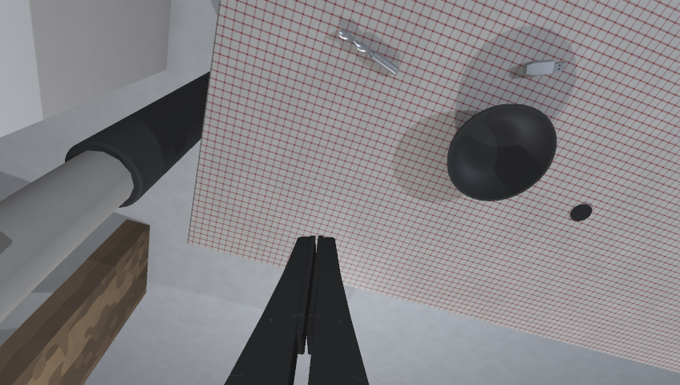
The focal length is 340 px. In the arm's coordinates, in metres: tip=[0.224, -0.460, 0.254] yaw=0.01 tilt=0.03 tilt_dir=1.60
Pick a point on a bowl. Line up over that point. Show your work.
Bowl: at (501, 151)
Going straight down, the gripper lands at: (338, 79)
Offset right in the picture ≈ 0.189 m
Offset up in the picture ≈ -0.079 m
Picture right, in the arm's axes = (cos(yaw), sin(yaw)) = (cos(0.01), sin(0.01)) = (1.000, 0.010)
Picture up, in the arm's axes = (-sin(yaw), cos(yaw)) = (-0.010, 1.000)
Move = offset right · picture right + offset up · picture up = 0.189 · (1.000, 0.010) + (-0.079) · (-0.010, 1.000) = (0.190, -0.077) m
Target = tip + move = (0.224, -0.460) + (0.190, -0.077) = (0.414, -0.537) m
Length of the move = √(0.190² + (-0.077)²) = 0.205 m
Lined up to begin with (within 0.02 m)? 0.205 ≥ 0.02, so no
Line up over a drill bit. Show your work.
Drill bit: at (368, 51)
Going straight down, the gripper lands at: (338, 79)
Offset right in the picture ≈ 0.030 m
Offset up in the picture ≈ 0.029 m
Picture right, in the arm's axes = (cos(yaw), sin(yaw)) = (cos(0.01), sin(0.01)) = (1.000, 0.010)
Picture up, in the arm's axes = (-sin(yaw), cos(yaw)) = (-0.010, 1.000)
Move = offset right · picture right + offset up · picture up = 0.030 · (1.000, 0.010) + 0.029 · (-0.010, 1.000) = (0.030, 0.029) m
Target = tip + move = (0.224, -0.460) + (0.030, 0.029) = (0.254, -0.431) m
Length of the move = √(0.030² + 0.029²) = 0.042 m
Lined up to begin with (within 0.02 m)? 0.042 ≥ 0.02, so no
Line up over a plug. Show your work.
Plug: at (543, 67)
Going straight down, the gripper lands at: (338, 79)
Offset right in the picture ≈ 0.205 m
Offset up in the picture ≈ 0.015 m
Picture right, in the arm's axes = (cos(yaw), sin(yaw)) = (cos(0.01), sin(0.01)) = (1.000, 0.010)
Picture up, in the arm's axes = (-sin(yaw), cos(yaw)) = (-0.010, 1.000)
Move = offset right · picture right + offset up · picture up = 0.205 · (1.000, 0.010) + 0.015 · (-0.010, 1.000) = (0.205, 0.017) m
Target = tip + move = (0.224, -0.460) + (0.205, 0.017) = (0.429, -0.443) m
Length of the move = √(0.205² + 0.017²) = 0.206 m
Lined up to begin with (within 0.02 m)? 0.206 ≥ 0.02, so no
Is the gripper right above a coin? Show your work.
Coin: at (580, 212)
Going straight down, the gripper lands at: (338, 79)
Offset right in the picture ≈ 0.312 m
Offset up in the picture ≈ -0.163 m
Picture right, in the arm's axes = (cos(yaw), sin(yaw)) = (cos(0.01), sin(0.01)) = (1.000, 0.010)
Picture up, in the arm's axes = (-sin(yaw), cos(yaw)) = (-0.010, 1.000)
Move = offset right · picture right + offset up · picture up = 0.312 · (1.000, 0.010) + (-0.163) · (-0.010, 1.000) = (0.314, -0.160) m
Target = tip + move = (0.224, -0.460) + (0.314, -0.160) = (0.538, -0.620) m
Length of the move = √(0.314² + (-0.160)²) = 0.352 m
Lined up (within 0.02 m)? 0.352 ≥ 0.02, so no
